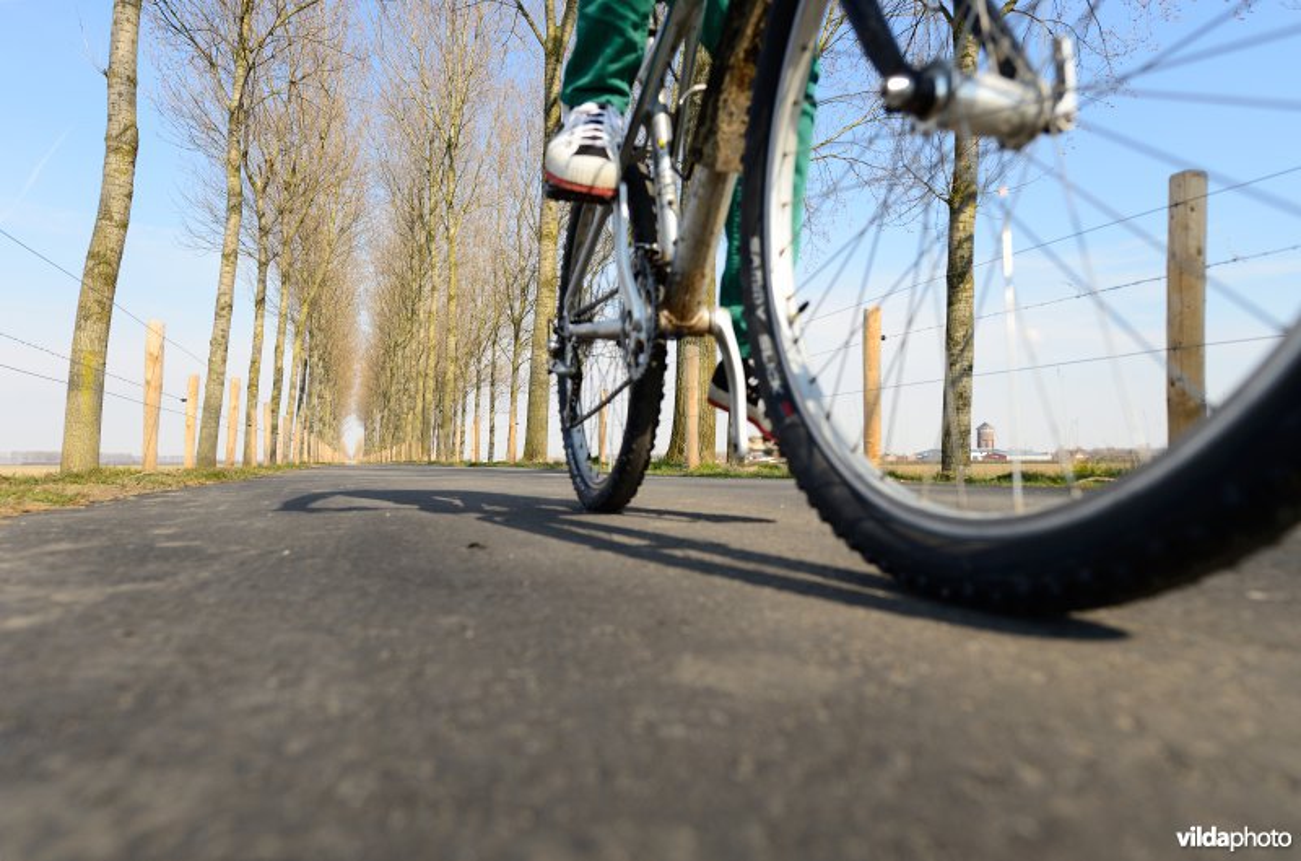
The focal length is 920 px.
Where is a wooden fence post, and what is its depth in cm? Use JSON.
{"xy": [1186, 301], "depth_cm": 465.7}
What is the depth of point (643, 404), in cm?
269.1
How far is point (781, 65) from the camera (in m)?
1.99
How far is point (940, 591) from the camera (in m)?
1.55
